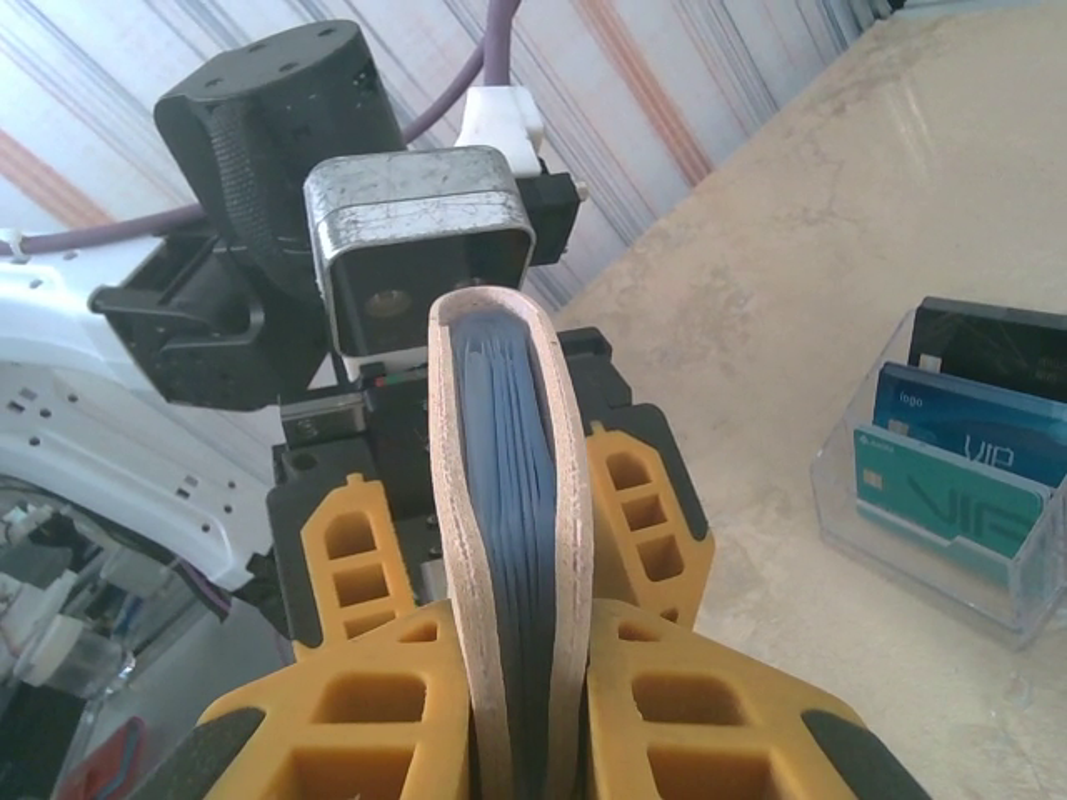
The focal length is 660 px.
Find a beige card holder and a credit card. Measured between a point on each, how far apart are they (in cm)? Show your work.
Beige card holder: at (460, 537), depth ≈ 7.4 cm
Credit card: at (1012, 432), depth ≈ 27.8 cm
Gap in the image plane ≈ 21.4 cm
Depth gap = 27.8 − 7.4 = 20.4 cm
Straight-line distance = √(gap in the image plane² + depth gap²) = √(21.4² + 20.4²) = 29.6 cm
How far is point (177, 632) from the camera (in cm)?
86.1
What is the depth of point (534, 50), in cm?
68.1
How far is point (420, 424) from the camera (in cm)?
17.4
